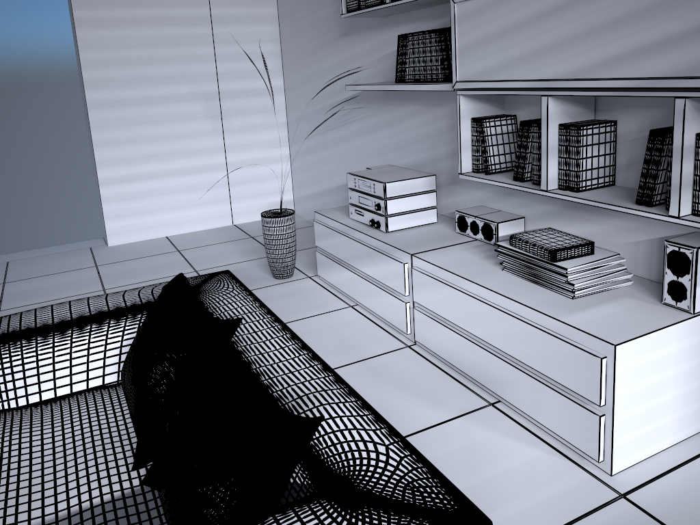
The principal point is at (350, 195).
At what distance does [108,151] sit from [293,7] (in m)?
1.92

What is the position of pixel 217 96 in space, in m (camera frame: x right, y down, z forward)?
(-1.15, -0.86, 5.21)

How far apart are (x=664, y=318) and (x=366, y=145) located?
8.38 ft

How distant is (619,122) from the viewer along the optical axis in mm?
2326

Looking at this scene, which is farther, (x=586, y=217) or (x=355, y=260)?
(x=355, y=260)

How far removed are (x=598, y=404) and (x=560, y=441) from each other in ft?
0.98

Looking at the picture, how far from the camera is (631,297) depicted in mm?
2170

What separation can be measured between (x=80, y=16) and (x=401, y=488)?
456 centimetres

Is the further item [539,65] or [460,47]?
[460,47]

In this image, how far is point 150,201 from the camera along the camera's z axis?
16.7 feet

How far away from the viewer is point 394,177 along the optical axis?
10.7 feet

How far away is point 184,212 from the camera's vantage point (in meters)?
5.24

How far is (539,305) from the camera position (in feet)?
7.04

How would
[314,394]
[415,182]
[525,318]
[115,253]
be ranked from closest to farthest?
1. [314,394]
2. [525,318]
3. [415,182]
4. [115,253]

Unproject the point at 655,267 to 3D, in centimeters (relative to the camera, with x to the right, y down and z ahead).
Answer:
(116, 27, 229)

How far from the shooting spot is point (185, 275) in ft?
13.6

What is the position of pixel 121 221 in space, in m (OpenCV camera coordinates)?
(-1.90, 0.22, 5.01)

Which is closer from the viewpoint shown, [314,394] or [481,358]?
[314,394]

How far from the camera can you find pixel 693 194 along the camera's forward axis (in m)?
1.87

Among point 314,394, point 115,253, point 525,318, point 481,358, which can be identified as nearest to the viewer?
point 314,394

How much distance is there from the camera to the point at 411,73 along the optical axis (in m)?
3.18

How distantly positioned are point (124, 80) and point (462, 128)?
3.18m

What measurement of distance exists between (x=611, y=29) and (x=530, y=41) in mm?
370
